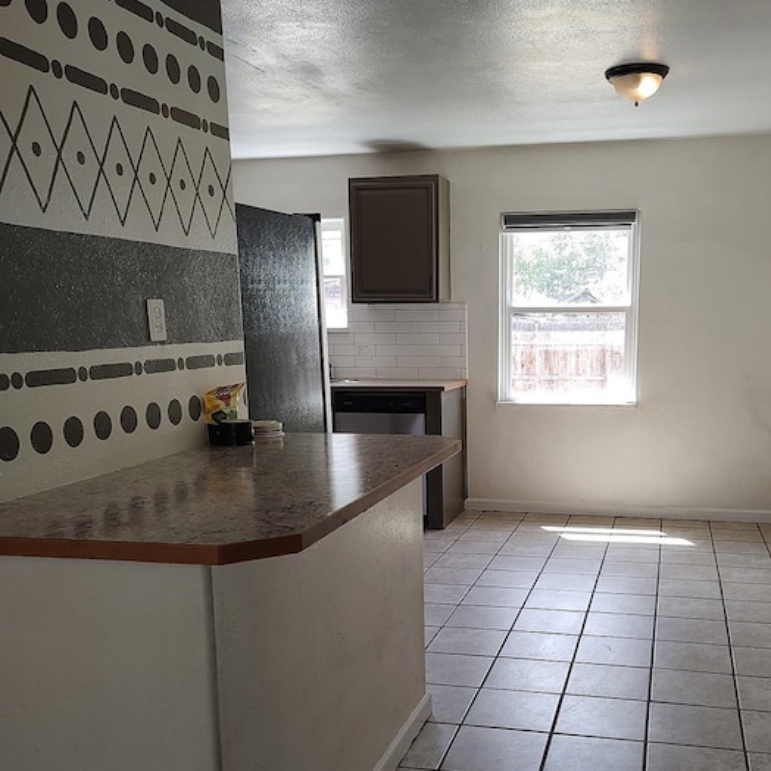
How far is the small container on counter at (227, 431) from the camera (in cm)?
275.6
